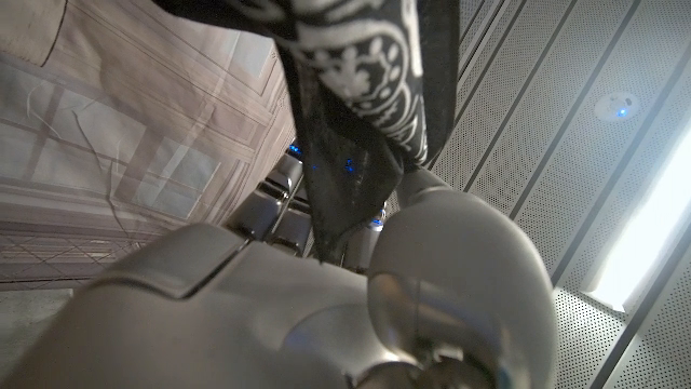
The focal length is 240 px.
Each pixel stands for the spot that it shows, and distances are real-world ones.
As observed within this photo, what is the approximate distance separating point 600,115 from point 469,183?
48.7 centimetres

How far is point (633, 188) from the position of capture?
2.593 feet

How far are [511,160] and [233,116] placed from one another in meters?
1.035

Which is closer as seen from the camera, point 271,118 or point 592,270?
point 271,118

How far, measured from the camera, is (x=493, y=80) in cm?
111.3

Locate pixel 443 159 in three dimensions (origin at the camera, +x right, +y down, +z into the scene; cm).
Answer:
(44.1, -19.0, 113.4)

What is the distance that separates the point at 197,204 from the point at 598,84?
1415mm

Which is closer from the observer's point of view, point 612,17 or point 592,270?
point 592,270

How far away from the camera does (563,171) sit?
2.947 feet

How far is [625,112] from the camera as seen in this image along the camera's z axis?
0.849 m

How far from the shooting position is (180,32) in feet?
1.332

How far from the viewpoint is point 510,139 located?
40.01 inches

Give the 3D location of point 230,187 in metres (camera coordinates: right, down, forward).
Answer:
(-0.294, -0.035, 0.591)

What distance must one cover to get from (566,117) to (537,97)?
13.4 centimetres

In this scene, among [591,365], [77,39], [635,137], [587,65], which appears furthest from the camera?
[587,65]

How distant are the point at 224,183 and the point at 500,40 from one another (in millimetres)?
1353

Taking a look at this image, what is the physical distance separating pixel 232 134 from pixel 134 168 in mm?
198

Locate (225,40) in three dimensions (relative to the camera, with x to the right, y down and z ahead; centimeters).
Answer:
(-23.3, -28.0, 44.8)

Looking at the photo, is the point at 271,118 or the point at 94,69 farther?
the point at 271,118

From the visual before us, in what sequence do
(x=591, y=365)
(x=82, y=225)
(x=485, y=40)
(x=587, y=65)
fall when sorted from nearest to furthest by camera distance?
(x=82, y=225) < (x=591, y=365) < (x=587, y=65) < (x=485, y=40)

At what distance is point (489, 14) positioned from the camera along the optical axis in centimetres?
122.0

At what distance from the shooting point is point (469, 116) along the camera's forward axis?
1130mm

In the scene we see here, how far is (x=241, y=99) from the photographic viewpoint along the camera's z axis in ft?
1.691
